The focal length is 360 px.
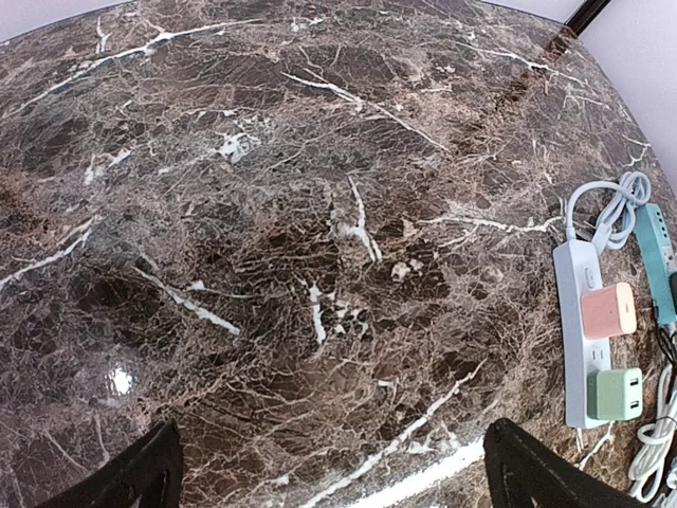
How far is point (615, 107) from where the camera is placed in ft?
1.518

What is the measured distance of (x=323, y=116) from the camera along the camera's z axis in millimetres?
296

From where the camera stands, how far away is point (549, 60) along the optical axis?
442 millimetres

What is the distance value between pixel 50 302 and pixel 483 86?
0.470 m

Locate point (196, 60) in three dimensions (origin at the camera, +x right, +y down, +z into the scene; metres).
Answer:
(-0.124, -0.180, 0.289)

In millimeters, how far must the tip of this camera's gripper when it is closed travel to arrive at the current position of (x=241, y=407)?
139

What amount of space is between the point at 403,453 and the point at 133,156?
0.974ft

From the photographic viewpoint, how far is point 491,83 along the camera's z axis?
1.223 ft

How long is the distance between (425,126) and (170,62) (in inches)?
9.74

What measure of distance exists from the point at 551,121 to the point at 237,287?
0.420 meters

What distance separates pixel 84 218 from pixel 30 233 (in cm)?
5.0

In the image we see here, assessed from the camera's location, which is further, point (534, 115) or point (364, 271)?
point (534, 115)

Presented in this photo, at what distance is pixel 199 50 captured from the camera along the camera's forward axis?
29.4 cm

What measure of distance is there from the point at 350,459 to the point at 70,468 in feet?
0.630

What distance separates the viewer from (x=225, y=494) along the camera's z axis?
0.190 metres

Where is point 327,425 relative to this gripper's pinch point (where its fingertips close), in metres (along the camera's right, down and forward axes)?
(-0.004, 0.057, 0.127)

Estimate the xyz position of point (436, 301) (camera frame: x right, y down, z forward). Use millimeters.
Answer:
(81, 34, 264)

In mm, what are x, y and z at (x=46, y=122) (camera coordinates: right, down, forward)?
(-251, -118, 238)

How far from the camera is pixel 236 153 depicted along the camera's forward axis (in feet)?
0.875

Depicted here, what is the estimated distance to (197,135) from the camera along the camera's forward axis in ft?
0.868

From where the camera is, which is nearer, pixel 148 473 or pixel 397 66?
pixel 148 473

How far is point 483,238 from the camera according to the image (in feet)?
0.962

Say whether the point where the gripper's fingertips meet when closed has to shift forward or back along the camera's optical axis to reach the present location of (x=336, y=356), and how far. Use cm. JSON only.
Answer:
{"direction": "forward", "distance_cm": 14.3}

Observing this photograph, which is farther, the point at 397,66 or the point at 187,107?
the point at 397,66

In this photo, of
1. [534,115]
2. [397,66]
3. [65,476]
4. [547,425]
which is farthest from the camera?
[534,115]

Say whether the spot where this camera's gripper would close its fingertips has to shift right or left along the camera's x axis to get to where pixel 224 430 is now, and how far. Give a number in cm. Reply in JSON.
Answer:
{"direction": "left", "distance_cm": 6.8}

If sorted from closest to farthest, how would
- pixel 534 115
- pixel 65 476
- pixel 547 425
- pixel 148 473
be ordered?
pixel 148 473
pixel 65 476
pixel 547 425
pixel 534 115
